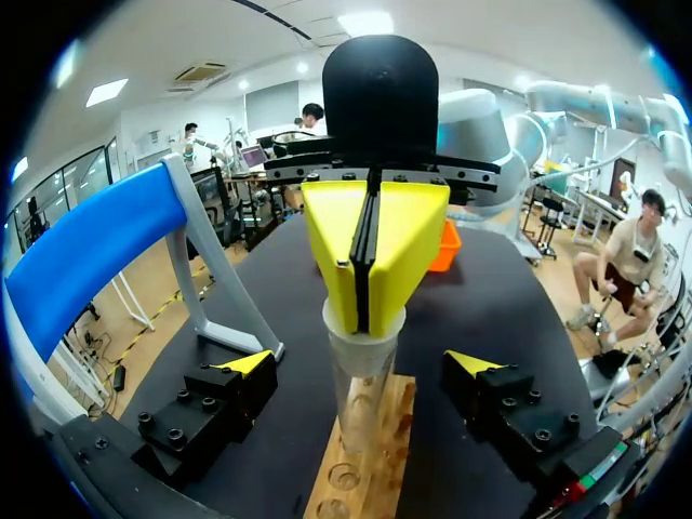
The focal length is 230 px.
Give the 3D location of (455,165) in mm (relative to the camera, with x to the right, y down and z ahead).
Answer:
(56, -59, 112)

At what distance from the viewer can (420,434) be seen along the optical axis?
19.7cm

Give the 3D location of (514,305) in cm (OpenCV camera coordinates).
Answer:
(29.3, 6.6, 35.3)

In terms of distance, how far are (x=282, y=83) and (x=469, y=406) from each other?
20.840 feet

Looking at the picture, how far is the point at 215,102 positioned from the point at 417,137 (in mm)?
6311

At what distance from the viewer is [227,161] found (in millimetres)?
2180

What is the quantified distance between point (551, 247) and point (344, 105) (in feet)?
10.68

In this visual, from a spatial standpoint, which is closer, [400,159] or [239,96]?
[400,159]

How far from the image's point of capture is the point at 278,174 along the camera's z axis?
128 mm

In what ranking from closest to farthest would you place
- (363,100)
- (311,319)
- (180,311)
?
(363,100), (311,319), (180,311)

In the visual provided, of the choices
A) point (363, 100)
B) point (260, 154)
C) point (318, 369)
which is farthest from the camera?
point (260, 154)

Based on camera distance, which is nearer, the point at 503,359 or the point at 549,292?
the point at 503,359

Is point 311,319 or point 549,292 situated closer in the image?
point 311,319

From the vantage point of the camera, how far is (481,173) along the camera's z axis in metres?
0.11

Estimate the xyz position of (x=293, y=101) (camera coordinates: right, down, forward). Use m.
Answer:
(-1.525, -4.076, 4.272)

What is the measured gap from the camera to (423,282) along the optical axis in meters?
0.42

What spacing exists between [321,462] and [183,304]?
1888 mm

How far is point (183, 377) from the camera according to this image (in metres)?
0.24

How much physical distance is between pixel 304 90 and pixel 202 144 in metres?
3.65

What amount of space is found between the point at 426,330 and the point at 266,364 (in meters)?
0.28

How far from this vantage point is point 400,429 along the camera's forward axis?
7.53 inches

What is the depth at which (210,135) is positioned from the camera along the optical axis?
385.8 cm

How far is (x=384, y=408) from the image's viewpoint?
0.21m
